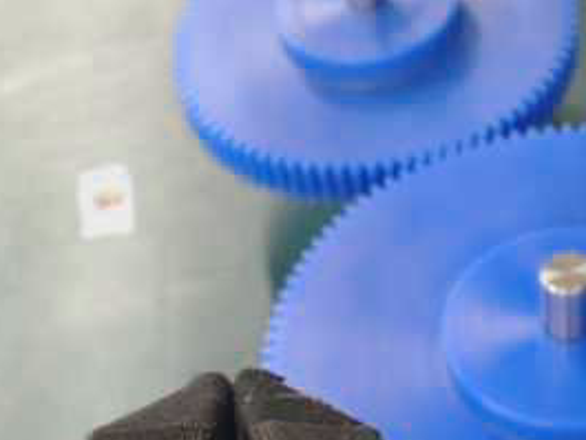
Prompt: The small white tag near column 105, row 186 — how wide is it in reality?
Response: 1.8 centimeters

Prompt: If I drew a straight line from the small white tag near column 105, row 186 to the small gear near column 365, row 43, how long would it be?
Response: 10.7 centimeters

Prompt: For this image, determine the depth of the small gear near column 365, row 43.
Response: 39.3 centimeters

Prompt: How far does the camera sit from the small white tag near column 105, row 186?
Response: 45.9 centimeters

